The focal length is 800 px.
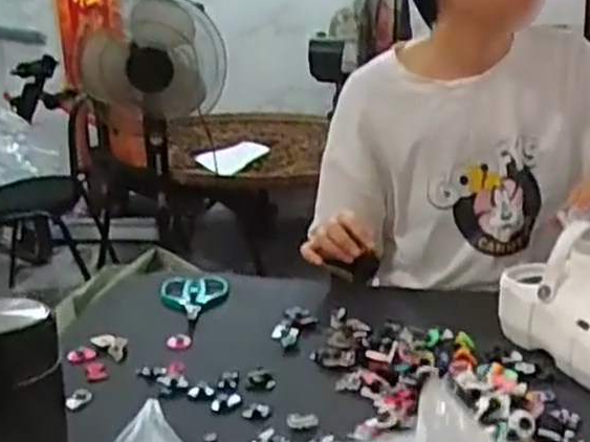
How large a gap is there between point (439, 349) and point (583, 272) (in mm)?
175

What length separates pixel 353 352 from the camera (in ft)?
2.795

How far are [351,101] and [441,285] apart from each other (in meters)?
0.312

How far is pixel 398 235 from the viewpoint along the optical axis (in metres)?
1.254

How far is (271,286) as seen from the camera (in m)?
1.077

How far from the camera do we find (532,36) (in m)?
1.162

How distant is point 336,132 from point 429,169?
5.97 inches

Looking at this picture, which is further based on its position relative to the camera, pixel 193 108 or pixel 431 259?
pixel 193 108

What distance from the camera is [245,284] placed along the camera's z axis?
42.33 inches

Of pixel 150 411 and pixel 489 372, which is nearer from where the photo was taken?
pixel 150 411

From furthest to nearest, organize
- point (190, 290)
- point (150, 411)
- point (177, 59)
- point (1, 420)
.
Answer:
point (177, 59)
point (190, 290)
point (150, 411)
point (1, 420)

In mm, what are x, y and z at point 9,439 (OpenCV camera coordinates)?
(-171, 132, 493)

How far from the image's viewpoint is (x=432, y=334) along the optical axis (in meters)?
0.894

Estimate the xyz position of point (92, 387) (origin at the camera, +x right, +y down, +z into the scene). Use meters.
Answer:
(-0.204, 0.168, 0.822)

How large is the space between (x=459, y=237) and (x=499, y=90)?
0.739ft

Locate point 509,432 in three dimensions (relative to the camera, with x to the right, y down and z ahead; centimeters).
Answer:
(18.7, 18.4, 68.6)

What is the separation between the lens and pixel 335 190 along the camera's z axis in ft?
4.072

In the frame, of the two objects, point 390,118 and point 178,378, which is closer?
point 178,378

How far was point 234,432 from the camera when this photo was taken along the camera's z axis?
2.414 feet

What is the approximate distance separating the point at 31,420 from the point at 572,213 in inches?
26.08

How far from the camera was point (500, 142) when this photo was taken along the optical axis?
1167 millimetres

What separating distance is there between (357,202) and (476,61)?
279 millimetres

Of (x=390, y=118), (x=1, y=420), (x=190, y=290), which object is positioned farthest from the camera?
(x=390, y=118)
